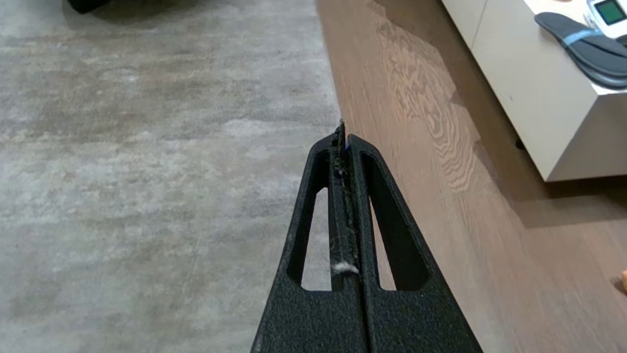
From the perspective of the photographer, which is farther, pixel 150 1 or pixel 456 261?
pixel 150 1

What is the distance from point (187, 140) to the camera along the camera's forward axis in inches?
54.80

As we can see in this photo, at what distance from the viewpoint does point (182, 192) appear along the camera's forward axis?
126.6cm

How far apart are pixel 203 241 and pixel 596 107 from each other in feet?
3.170

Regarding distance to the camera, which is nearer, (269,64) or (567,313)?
(567,313)

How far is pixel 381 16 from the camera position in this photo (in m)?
1.850

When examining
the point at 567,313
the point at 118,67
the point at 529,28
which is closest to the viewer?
the point at 567,313

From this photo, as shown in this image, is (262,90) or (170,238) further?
(262,90)

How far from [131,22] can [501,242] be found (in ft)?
5.129

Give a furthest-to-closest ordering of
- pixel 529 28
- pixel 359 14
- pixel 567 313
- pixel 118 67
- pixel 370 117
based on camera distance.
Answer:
pixel 359 14, pixel 118 67, pixel 370 117, pixel 529 28, pixel 567 313

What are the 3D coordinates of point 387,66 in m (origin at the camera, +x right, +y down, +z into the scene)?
(0.265, -0.393, 1.643)

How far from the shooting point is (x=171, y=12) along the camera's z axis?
72.68 inches

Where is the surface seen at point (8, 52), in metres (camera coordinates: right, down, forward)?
(-1.142, -0.461, 1.664)

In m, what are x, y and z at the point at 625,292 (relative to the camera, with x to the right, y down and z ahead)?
(0.748, 0.278, 1.100)

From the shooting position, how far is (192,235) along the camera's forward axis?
118.0 cm

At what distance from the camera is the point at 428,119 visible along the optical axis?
147.1 centimetres

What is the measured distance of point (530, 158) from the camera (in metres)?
1.372

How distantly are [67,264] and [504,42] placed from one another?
4.376ft

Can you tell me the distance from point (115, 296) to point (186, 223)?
24.5 cm

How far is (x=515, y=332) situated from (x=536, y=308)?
0.087m

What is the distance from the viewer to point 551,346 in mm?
1016

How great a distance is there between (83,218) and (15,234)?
0.566 feet

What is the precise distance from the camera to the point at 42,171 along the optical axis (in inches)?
51.36
